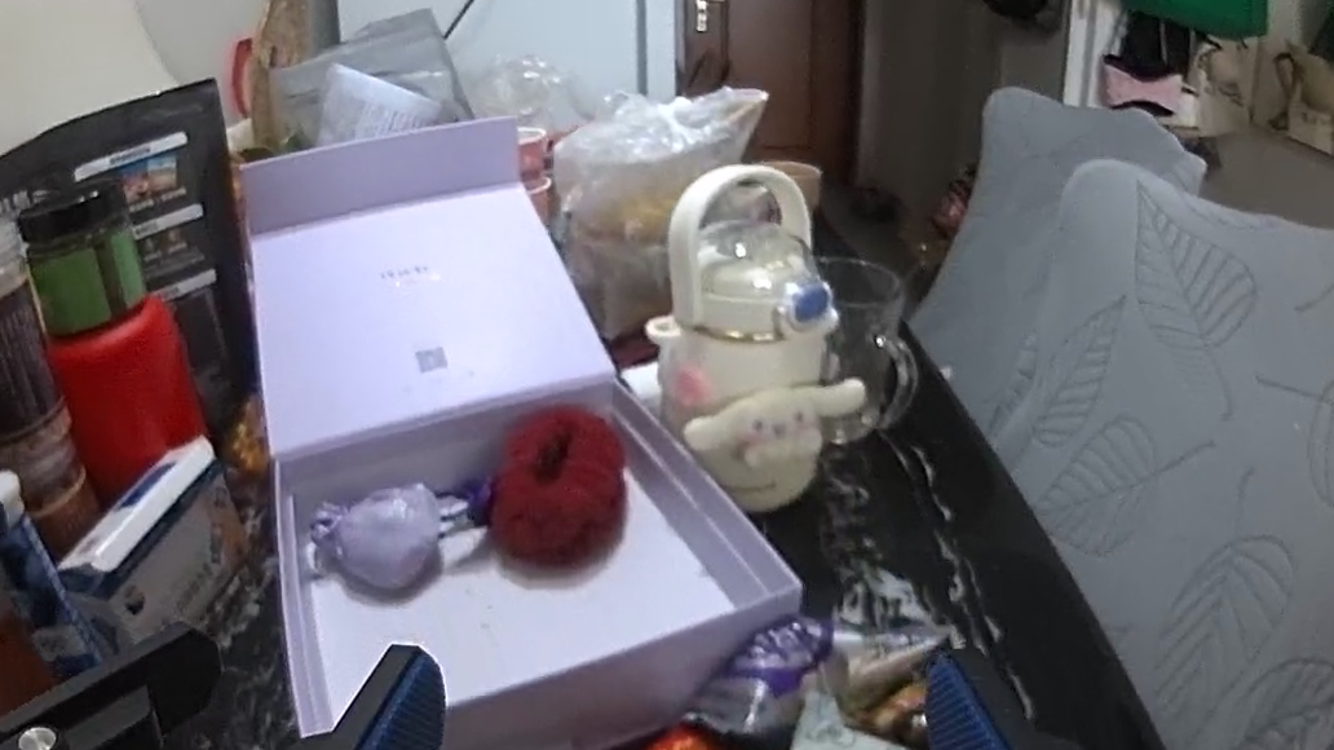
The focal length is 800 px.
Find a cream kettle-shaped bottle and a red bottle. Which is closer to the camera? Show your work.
Cream kettle-shaped bottle: at (749, 401), depth: about 41.0 cm
Red bottle: at (123, 378), depth: about 37.1 cm
Depths: 37.1 < 41.0
Closer: red bottle
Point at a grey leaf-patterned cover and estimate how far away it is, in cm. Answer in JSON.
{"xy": [1266, 464], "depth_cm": 38.3}
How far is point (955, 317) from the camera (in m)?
1.00
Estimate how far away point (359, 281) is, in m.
0.52
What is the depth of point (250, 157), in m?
0.66
